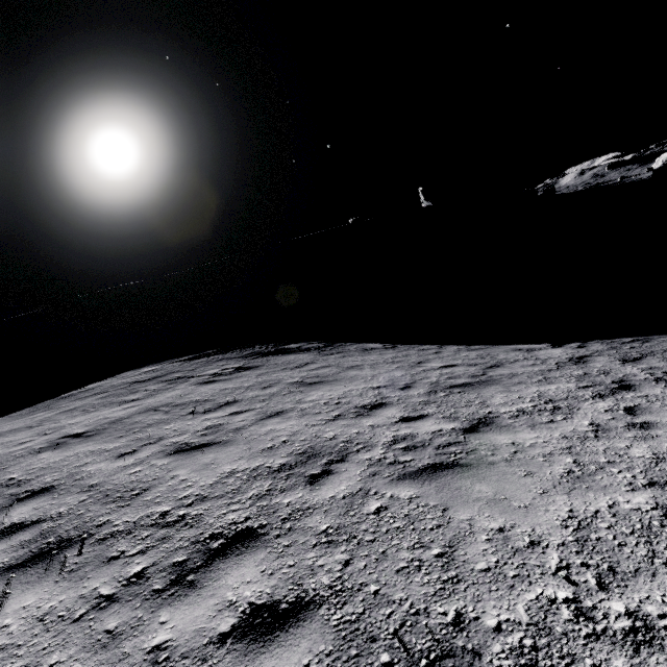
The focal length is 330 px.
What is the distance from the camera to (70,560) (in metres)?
3.51

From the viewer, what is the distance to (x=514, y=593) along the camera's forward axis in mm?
2389

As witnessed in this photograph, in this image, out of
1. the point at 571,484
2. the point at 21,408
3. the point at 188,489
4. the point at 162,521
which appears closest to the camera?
the point at 571,484

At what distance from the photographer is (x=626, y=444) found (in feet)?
13.8

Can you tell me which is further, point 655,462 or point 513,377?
point 513,377

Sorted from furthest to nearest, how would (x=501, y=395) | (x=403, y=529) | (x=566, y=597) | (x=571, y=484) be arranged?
(x=501, y=395) > (x=571, y=484) > (x=403, y=529) > (x=566, y=597)

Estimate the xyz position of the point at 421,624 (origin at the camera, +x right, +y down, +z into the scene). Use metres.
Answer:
(0.60, 1.98, 2.26)

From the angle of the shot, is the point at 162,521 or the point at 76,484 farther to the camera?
the point at 76,484

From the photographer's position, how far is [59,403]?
45.5 feet

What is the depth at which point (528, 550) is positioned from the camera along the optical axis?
274cm

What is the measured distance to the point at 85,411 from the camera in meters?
10.6

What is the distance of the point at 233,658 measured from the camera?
7.29ft

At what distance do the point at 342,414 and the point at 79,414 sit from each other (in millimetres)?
8826

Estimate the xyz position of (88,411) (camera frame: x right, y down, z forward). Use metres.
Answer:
(-7.75, 2.45, 10.53)

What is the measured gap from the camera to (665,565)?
7.98 feet

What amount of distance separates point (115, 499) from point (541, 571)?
5105 millimetres

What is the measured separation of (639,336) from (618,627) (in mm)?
11209

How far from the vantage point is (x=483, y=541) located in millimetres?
2908

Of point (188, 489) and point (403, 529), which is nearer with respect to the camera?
point (403, 529)

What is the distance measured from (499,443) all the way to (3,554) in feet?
20.6

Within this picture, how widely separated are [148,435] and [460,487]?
257 inches

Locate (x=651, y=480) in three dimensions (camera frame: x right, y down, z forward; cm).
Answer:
(326, 151, 341)

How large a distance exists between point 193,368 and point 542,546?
14408 millimetres
